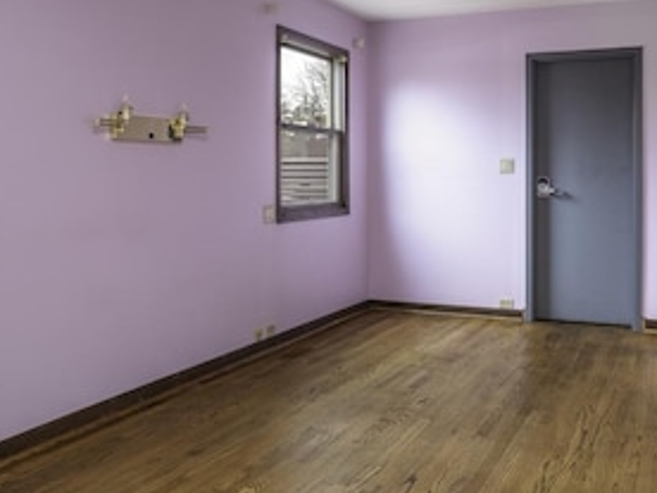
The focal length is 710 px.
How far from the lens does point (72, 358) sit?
346 centimetres

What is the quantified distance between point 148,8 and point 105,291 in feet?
4.86

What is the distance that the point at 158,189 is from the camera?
3905 mm

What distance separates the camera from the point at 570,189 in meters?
5.58

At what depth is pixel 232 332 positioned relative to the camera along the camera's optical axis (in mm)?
4556

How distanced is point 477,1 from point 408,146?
4.47 feet

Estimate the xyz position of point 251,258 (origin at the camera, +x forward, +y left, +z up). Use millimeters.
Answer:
(4719, 488, -63)

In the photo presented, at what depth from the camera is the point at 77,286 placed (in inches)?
136

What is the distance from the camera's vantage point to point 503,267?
582cm

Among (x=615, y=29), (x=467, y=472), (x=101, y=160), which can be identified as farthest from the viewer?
(x=615, y=29)

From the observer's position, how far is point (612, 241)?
5464 mm

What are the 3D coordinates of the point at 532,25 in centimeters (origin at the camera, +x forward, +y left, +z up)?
(550, -165, 179)

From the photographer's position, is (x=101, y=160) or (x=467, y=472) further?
(x=101, y=160)

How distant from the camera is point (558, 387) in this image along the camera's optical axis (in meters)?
4.02

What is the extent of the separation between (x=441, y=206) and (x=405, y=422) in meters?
2.82

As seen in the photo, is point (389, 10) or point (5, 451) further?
point (389, 10)

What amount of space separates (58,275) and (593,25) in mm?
4237

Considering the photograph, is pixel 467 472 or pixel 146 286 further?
pixel 146 286

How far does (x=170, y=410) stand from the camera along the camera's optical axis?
3.76m

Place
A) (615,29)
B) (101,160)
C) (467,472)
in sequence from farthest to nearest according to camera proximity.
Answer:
(615,29)
(101,160)
(467,472)

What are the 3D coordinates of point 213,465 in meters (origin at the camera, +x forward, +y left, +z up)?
(3.07, 0.46, -0.89)

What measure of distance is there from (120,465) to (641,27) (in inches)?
181

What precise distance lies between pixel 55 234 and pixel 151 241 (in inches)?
24.3
